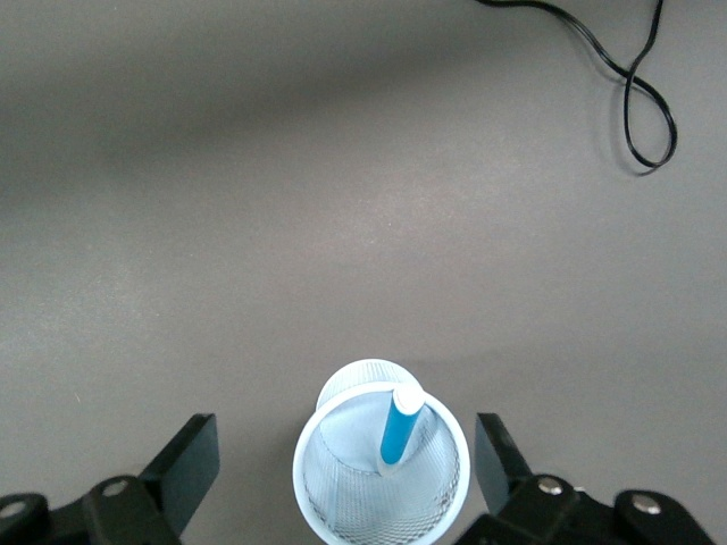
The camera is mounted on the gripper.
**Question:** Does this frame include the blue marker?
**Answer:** yes

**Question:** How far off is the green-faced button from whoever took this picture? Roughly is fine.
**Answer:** not found

